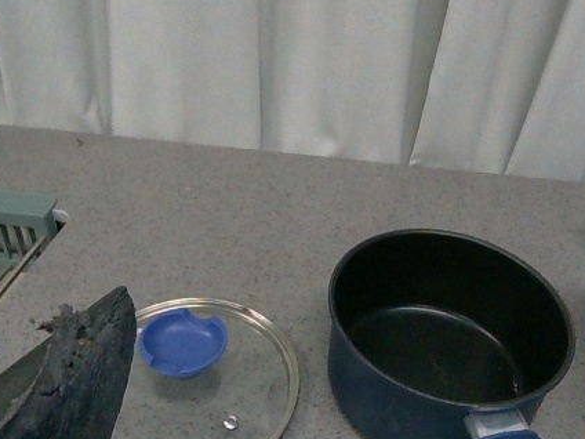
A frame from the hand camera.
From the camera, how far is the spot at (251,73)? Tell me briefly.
67.2 cm or so.
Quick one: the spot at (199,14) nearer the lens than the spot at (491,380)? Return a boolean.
False
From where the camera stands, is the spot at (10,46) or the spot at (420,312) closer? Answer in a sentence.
The spot at (420,312) is closer to the camera.
